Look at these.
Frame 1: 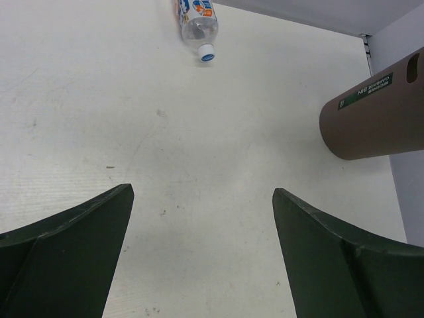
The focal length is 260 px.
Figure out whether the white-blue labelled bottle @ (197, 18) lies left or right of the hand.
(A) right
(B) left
(B)
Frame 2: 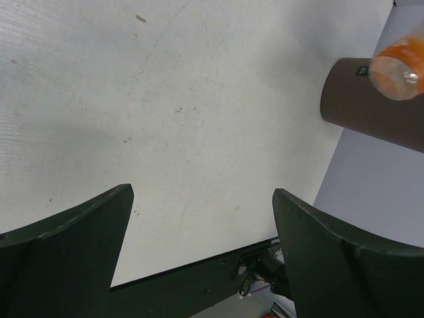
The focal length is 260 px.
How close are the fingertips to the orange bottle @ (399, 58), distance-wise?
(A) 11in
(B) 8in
(A)
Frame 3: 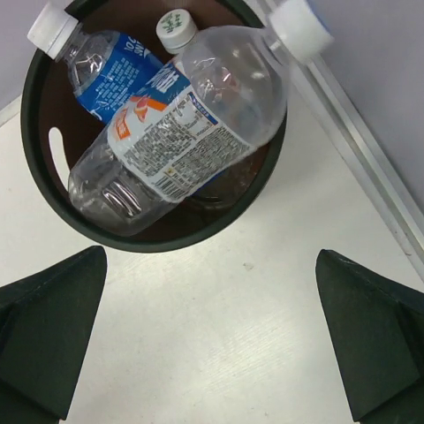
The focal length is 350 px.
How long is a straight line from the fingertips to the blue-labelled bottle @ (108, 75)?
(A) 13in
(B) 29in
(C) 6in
(C)
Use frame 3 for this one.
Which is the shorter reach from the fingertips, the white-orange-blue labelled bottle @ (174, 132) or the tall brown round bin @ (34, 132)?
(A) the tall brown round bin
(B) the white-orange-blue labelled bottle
(B)
